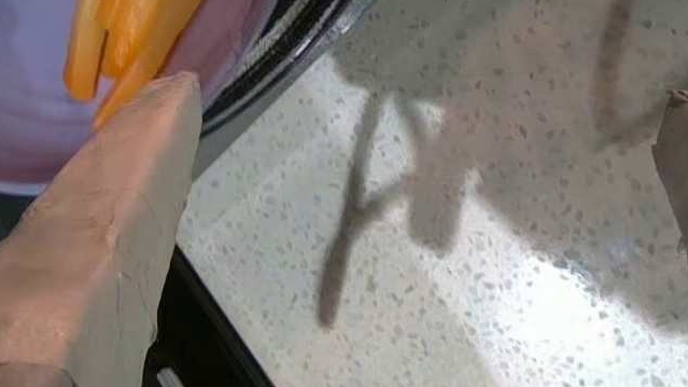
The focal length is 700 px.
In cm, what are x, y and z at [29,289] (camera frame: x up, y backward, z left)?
(-1.1, -8.1, 3.6)

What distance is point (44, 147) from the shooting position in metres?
0.188

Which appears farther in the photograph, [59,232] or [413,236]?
[413,236]

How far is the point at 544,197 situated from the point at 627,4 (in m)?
0.062

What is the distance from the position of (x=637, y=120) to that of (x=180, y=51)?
0.127 meters

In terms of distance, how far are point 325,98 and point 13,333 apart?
0.168m

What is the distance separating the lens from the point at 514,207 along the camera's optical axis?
8.58 inches

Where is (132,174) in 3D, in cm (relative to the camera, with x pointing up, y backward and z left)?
(0.3, -9.8, 3.0)

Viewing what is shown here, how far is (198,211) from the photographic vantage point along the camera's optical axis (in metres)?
0.273

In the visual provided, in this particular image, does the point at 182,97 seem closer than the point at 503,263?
Yes

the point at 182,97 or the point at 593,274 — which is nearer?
the point at 182,97

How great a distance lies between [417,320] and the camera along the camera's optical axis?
0.805 feet

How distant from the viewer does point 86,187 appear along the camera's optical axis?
0.096 meters

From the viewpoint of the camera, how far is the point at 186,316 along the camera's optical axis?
284mm

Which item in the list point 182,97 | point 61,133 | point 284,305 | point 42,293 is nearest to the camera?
point 42,293

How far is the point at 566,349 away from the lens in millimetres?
225

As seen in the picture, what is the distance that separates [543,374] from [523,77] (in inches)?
3.89

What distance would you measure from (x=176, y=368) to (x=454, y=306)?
0.399 feet

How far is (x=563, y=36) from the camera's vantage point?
0.196 m

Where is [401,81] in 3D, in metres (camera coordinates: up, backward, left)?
(0.036, -0.221, -0.018)

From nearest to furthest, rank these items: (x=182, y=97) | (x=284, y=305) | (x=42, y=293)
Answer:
(x=42, y=293)
(x=182, y=97)
(x=284, y=305)

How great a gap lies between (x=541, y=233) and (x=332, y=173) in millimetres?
73

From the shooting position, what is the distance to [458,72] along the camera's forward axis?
0.696 feet
